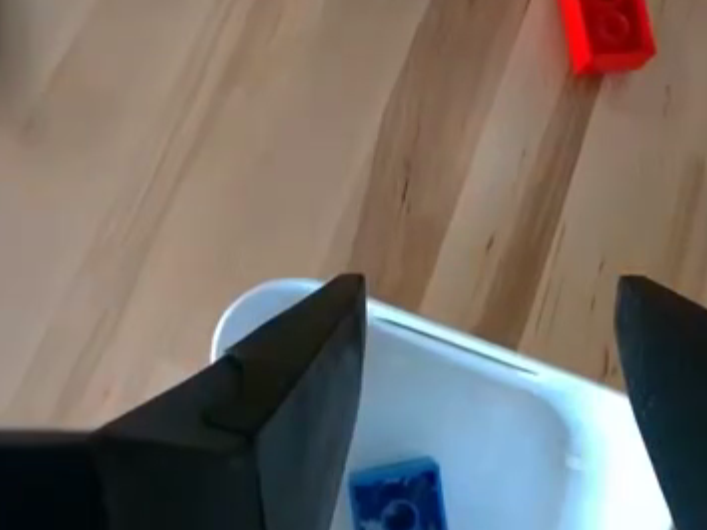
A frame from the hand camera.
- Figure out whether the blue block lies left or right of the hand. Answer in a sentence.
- In the photo, the blue block is found to the left of the gripper.
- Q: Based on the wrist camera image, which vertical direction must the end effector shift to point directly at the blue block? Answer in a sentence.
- The gripper, to aim squarely at the blue block, must move in the image down.
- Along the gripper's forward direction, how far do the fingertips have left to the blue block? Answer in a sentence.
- For the fingertips to be even with the blue block, the arm must advance 7.8 cm.
